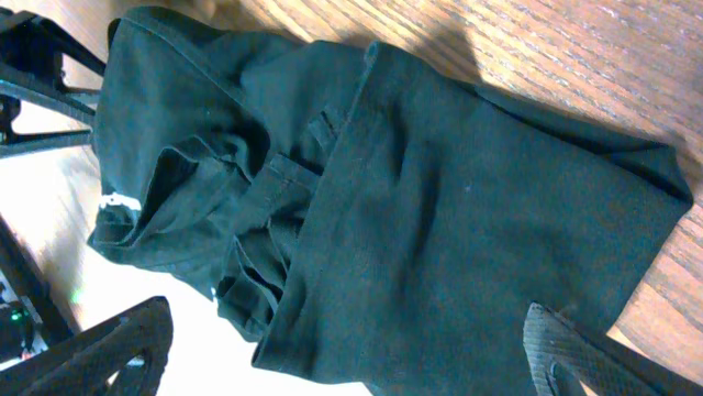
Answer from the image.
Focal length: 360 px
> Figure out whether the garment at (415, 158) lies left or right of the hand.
Right, as far as I can tell.
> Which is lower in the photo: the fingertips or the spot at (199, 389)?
In the photo, the spot at (199, 389) appears lower than the fingertips.
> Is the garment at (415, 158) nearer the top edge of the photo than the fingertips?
Yes.
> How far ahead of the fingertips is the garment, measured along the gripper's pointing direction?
12.2 centimeters more.
